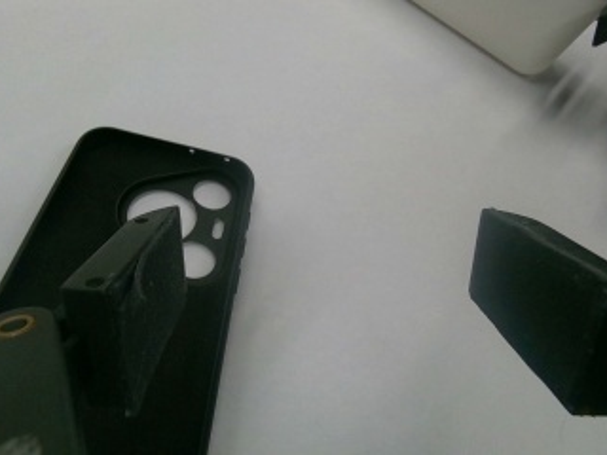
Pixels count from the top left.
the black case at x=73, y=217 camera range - 0.163 m
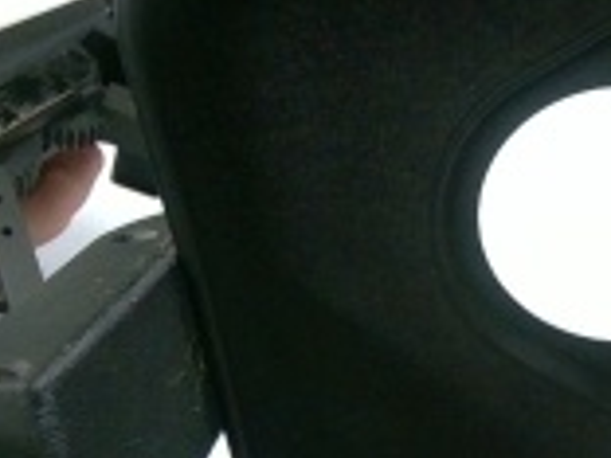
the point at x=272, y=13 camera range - 0.075 m
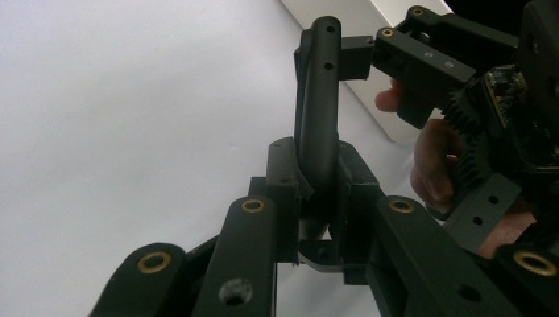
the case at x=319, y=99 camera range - 0.101 m
